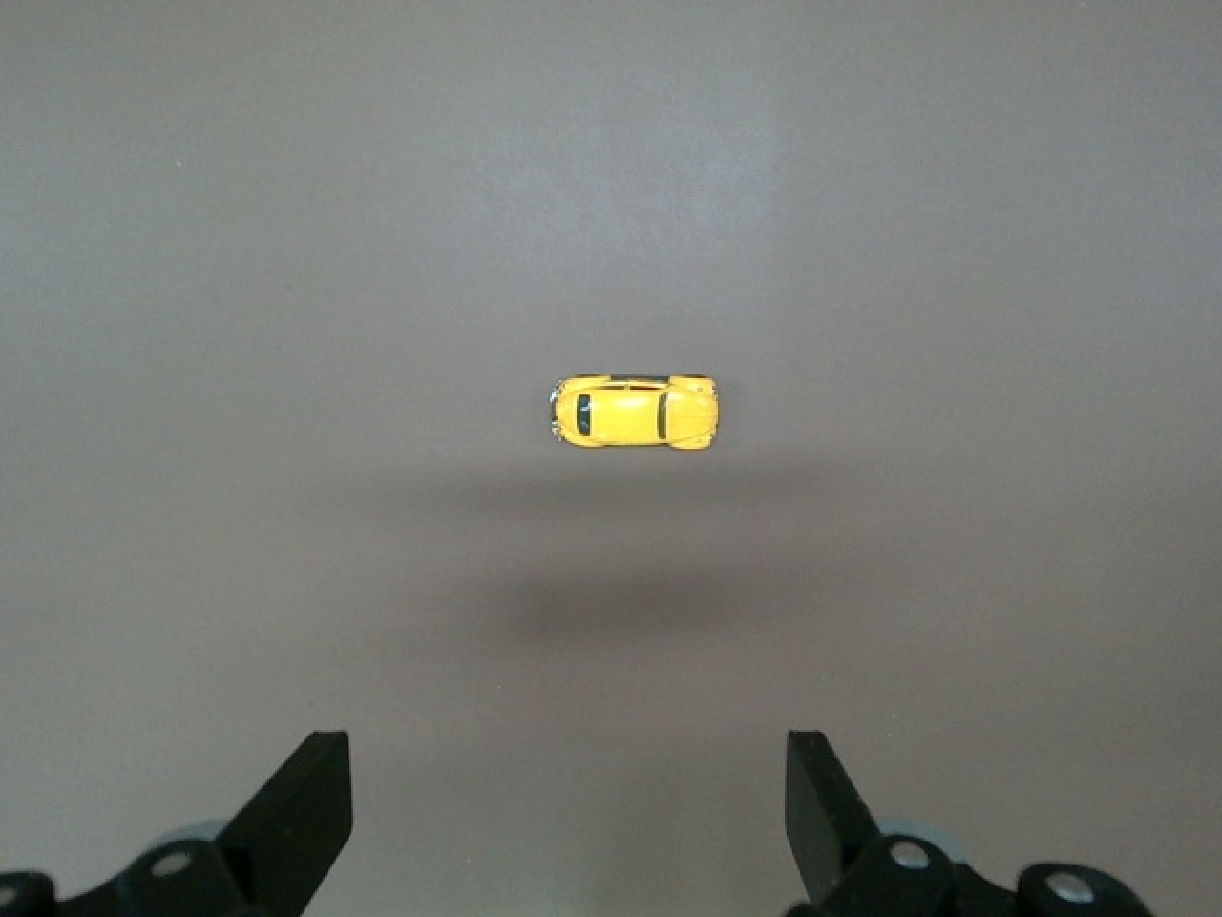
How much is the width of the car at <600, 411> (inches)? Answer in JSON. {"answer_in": 1.8}
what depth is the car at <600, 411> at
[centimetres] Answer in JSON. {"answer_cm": 46.7}
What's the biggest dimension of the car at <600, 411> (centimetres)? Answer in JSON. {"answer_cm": 10.9}
